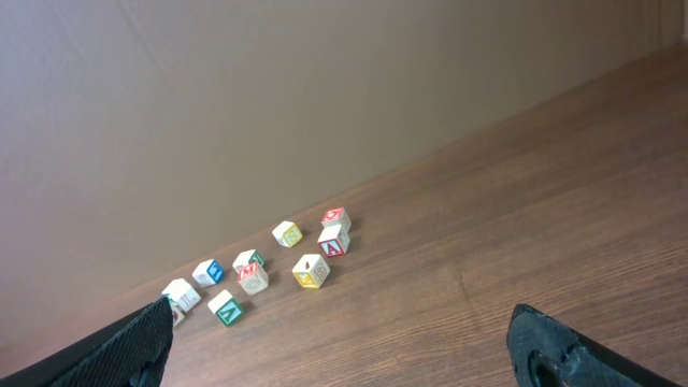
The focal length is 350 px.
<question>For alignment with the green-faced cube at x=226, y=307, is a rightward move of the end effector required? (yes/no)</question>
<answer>No.</answer>
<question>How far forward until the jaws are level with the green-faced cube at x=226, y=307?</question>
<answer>26.9 cm.</answer>
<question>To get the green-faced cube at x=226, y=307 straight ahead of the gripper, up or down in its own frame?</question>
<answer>Down.</answer>
